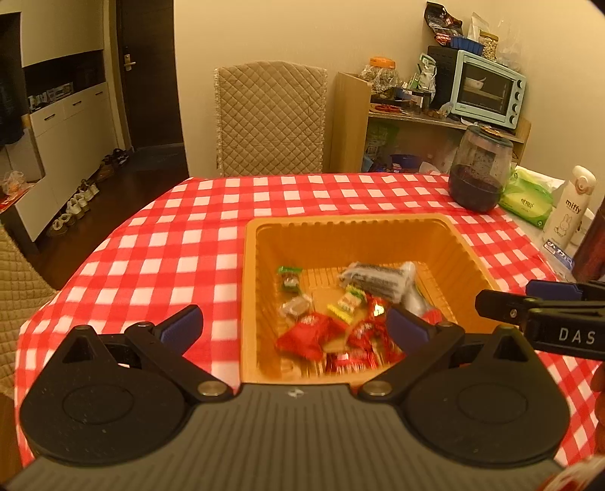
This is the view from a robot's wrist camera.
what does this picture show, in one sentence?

it shows a gripper's view of a home dining table with wrapped treats sitting in an orange container.

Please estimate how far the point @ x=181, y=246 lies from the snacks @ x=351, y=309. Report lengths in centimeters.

25.2

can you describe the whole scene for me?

a table with a red and white checkered cloth holds an orange plastic tray with some wrapped snacks in it, and a black gripper reaches in from the bottom of the view. behind it there's a quilted beige chair and a wooden shelf with a light blue toaster oven on top. on the left, shoes are lined up on the floor by white cabinets, near a dark door.

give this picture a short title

snack tray on a checkered tablecloth

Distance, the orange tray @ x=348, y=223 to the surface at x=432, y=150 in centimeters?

122.8

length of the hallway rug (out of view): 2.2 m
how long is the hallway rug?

the hallway rug is 2.2 m long.

